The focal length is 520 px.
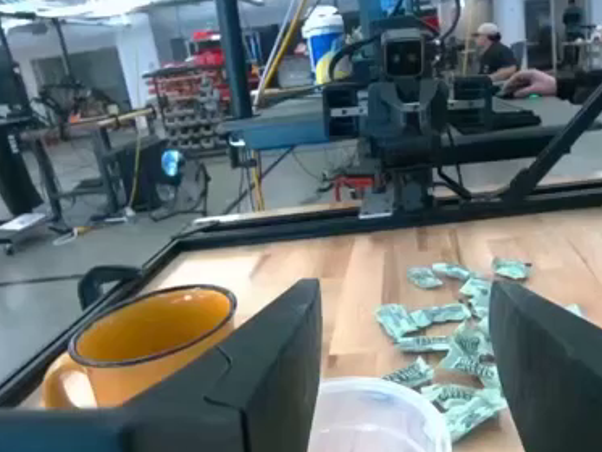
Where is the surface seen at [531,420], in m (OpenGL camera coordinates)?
(0.038, -0.032, -0.083)

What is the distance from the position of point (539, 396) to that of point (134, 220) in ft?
11.830

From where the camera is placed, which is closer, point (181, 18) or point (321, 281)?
point (321, 281)

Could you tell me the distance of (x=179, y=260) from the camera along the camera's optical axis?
0.680 metres

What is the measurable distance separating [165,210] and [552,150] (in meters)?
3.165

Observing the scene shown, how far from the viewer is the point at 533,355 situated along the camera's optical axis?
0.082 m

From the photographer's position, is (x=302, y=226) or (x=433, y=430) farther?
(x=302, y=226)

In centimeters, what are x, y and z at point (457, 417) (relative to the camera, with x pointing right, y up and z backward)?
(9.7, -11.9, -31.8)

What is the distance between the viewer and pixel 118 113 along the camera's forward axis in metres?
3.816

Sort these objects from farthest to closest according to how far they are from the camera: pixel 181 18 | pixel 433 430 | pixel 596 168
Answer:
pixel 181 18 > pixel 596 168 > pixel 433 430

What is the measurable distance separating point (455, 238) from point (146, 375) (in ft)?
1.240

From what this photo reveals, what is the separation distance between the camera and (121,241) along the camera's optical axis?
3.186 meters

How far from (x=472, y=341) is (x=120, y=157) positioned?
350.7 cm

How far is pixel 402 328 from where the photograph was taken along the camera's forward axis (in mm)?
437

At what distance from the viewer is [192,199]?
3.581 metres

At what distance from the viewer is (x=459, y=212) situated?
2.142ft

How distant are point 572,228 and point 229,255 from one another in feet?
1.337

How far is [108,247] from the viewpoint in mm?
3110

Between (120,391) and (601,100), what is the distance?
0.596 m

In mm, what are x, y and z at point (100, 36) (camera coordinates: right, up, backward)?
(-1427, 1367, -3889)

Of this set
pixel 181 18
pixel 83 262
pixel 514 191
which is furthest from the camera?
pixel 181 18

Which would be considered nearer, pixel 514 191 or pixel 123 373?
pixel 123 373

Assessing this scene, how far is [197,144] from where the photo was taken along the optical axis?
3706 millimetres
